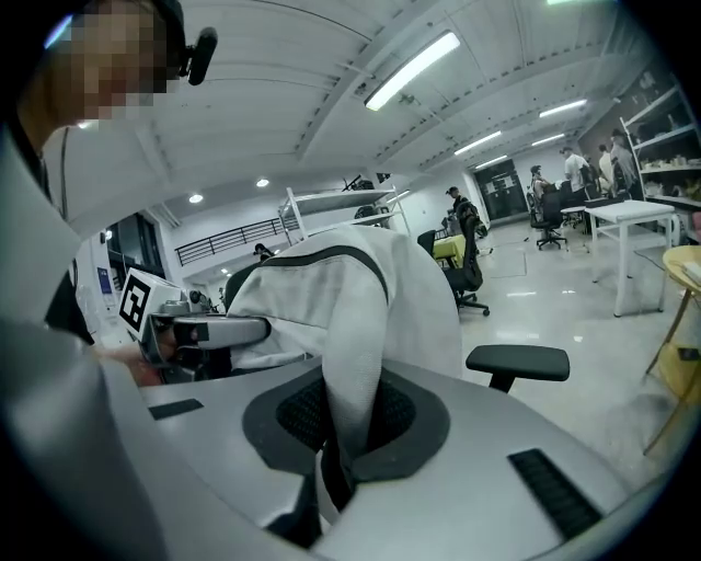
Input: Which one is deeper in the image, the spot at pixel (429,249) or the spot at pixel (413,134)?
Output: The spot at pixel (413,134).
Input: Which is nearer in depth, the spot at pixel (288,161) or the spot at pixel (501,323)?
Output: The spot at pixel (501,323).
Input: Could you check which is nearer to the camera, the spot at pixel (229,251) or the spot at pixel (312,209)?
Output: The spot at pixel (312,209).
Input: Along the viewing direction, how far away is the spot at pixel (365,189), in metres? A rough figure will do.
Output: 2.7 metres.
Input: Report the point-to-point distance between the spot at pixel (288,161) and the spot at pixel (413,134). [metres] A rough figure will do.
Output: 2.5 metres.
